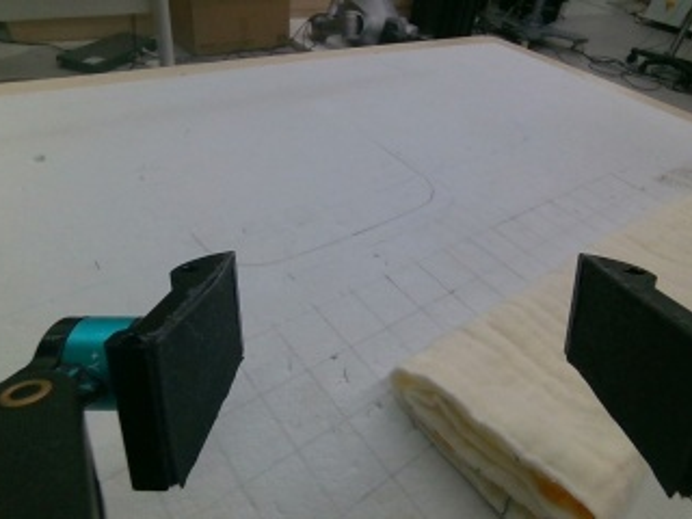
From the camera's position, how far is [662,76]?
2943mm

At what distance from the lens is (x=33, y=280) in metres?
0.193

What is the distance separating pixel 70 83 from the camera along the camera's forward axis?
0.340 metres

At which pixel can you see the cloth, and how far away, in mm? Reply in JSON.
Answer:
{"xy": [550, 366], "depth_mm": 158}

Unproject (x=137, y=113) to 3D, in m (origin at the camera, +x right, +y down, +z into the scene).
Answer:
(-0.139, -0.097, 0.315)

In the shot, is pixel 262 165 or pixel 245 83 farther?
pixel 245 83

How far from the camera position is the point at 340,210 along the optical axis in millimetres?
255

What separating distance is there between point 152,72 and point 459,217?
0.271 metres

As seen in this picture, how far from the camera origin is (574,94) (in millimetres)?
461

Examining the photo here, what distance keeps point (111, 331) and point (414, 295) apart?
151 millimetres

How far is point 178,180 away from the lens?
260 mm

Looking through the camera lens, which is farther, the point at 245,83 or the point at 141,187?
the point at 245,83

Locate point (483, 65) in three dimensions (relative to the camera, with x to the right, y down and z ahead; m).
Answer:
(0.146, -0.206, 0.493)

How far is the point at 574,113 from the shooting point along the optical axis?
417mm

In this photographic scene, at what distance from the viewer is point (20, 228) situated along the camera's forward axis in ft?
0.709

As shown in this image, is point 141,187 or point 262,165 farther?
point 262,165

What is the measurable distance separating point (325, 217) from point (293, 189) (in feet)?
0.101

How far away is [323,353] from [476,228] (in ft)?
0.406
